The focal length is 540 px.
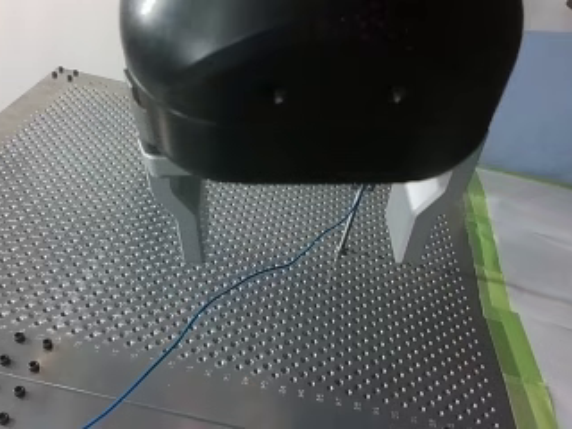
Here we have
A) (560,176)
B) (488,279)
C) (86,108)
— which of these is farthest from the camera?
(560,176)

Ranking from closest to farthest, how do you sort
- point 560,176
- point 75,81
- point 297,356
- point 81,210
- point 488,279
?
point 297,356, point 81,210, point 488,279, point 75,81, point 560,176

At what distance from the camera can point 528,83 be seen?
134.6cm

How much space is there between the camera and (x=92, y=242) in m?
0.688

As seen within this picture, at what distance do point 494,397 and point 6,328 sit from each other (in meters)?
0.535

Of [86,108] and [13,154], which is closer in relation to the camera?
[13,154]

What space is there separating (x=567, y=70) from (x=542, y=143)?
8.88 inches

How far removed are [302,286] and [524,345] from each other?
0.287m

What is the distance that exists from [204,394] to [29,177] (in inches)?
17.32

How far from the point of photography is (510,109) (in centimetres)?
131.9

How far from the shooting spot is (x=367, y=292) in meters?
0.719

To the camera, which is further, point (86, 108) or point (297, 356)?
point (86, 108)

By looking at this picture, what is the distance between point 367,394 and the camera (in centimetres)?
58.2

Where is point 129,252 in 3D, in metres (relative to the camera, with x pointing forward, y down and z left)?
(0.686, 0.049, 0.201)

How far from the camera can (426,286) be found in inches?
29.68

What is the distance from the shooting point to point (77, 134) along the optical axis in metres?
0.896

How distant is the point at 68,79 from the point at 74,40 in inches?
22.29

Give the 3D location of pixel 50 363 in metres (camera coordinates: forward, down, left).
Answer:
(0.529, 0.149, 0.234)

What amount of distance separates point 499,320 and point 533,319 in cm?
5.6

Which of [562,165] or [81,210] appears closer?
[81,210]

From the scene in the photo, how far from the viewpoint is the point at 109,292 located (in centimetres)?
62.3

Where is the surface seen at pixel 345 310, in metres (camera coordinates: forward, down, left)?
(0.682, 0.120, -0.075)

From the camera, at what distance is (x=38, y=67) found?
1.602 meters
